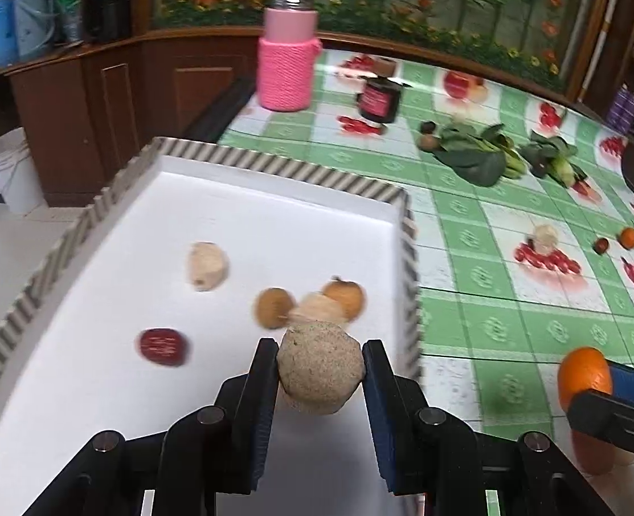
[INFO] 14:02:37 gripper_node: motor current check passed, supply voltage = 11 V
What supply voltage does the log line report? 11 V
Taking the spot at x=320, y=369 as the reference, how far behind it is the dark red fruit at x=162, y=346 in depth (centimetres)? 6.5 centimeters
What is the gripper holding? It is holding a round, speckled tan object.
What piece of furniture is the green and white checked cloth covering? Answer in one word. Table
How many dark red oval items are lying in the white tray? There is one dark red oval item in the tray.
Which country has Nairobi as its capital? Nairobi is the capital of Kenya.
